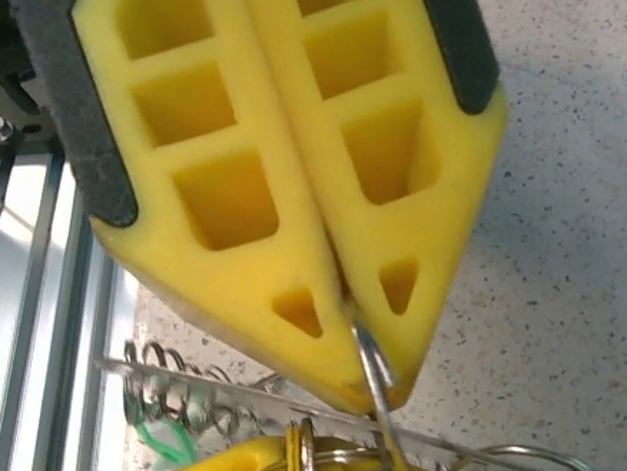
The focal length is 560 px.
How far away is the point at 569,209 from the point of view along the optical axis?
11.31 inches

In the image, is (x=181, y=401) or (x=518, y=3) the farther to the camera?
(x=518, y=3)

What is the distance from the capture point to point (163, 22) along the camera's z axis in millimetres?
69

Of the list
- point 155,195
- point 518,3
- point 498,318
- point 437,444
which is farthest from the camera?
point 518,3

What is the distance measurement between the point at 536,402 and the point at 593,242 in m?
0.09

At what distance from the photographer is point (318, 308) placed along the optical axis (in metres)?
0.06

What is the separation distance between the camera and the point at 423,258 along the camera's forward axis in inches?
2.56

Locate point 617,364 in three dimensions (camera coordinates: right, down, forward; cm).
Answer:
(13.3, 5.6, 24.6)

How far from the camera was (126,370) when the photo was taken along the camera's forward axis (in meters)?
0.24

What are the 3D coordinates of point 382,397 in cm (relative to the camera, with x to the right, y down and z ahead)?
(0.8, 1.9, 6.4)

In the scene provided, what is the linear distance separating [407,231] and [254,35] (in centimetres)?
2.9

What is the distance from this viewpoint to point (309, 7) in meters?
0.07

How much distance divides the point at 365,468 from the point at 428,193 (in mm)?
40

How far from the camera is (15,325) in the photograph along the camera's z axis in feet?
0.85

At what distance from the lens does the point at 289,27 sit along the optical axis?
0.216 feet

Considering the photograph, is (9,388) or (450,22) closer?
(450,22)

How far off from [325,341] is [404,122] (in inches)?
1.09

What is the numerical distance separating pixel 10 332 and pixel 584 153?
1.003 feet

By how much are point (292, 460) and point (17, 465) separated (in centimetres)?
20.6

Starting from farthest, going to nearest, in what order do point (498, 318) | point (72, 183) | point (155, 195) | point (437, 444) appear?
point (72, 183), point (498, 318), point (437, 444), point (155, 195)

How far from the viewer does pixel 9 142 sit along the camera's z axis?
30.7cm

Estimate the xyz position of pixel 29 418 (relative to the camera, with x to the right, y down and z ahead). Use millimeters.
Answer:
(-126, 81, 239)

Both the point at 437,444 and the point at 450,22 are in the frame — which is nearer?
the point at 450,22
